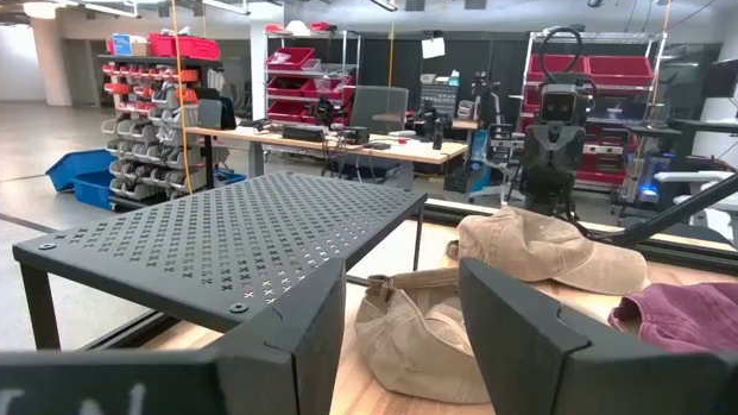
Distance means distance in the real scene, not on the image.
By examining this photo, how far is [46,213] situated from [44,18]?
3.478 m

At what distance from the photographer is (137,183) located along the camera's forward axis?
313.5 centimetres

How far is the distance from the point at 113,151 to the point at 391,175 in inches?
90.46

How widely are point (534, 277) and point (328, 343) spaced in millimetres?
528

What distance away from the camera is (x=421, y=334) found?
344mm

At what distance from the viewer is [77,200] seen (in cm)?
326.3

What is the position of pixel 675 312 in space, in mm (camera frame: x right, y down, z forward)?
(337, 115, 416)

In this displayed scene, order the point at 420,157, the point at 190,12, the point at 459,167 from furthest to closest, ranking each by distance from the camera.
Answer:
the point at 190,12 > the point at 459,167 > the point at 420,157

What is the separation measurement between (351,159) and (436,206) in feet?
7.176

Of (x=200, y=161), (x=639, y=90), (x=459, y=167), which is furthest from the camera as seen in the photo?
(x=639, y=90)

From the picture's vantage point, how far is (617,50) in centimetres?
433.0

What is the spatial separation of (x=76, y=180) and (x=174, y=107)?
1.254m

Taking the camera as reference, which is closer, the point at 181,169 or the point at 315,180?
the point at 315,180

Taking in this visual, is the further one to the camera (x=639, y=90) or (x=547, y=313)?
(x=639, y=90)

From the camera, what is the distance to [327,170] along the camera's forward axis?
331.4 cm

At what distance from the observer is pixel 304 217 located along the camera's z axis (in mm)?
360

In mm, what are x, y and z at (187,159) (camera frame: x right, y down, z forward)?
(-1280, -334, 2706)

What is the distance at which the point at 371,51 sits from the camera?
16.683 feet

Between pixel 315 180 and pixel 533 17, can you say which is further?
pixel 533 17

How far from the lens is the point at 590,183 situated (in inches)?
181.83

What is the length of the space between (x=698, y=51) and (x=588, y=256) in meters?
4.845

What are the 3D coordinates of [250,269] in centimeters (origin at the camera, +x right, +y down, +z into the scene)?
(-7.8, 4.0, 25.1)

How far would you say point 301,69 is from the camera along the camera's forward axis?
5.264 metres
